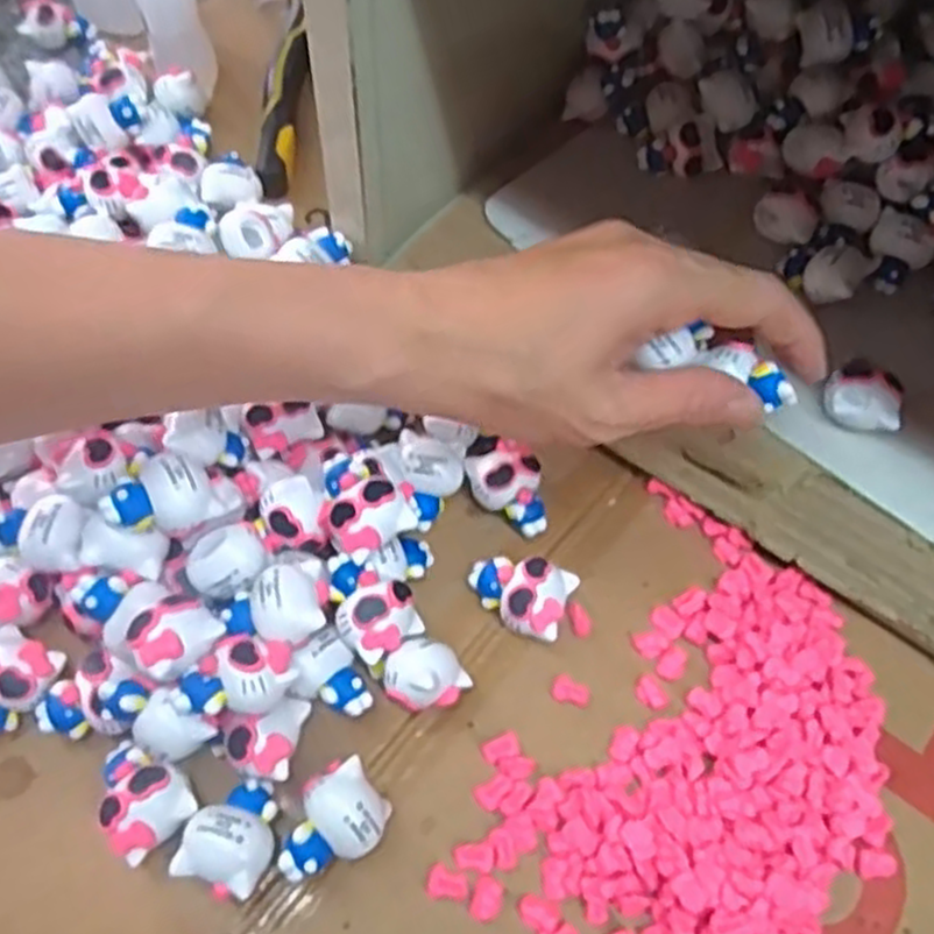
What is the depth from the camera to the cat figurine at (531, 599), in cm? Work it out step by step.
Edges: (470, 570), (566, 611)
True size across the line of sight: about 3.6 cm
Size in pixels = sqrt((566 - 470)^2 + (611 - 570)^2) = 104 px
Focal length: about 900 px
Distance = focal length * true size / size in pixels = 900 * 3.6 / 104 = 31.2 cm
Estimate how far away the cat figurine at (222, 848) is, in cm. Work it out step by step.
Edges: (264, 782), (216, 895)
True size across the line of sight: about 3.6 cm
Size in pixels = sqrt((264 - 216)^2 + (895 - 782)^2) = 123 px
Distance = focal length * true size / size in pixels = 900 * 3.6 / 123 = 26.3 cm
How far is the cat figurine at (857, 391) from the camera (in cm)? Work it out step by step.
Edges: (821, 395), (903, 395)
True size across the line of sight: about 3.1 cm
Size in pixels = 903 - 821 = 82 px
Distance = focal length * true size / size in pixels = 900 * 3.1 / 82 = 34.0 cm
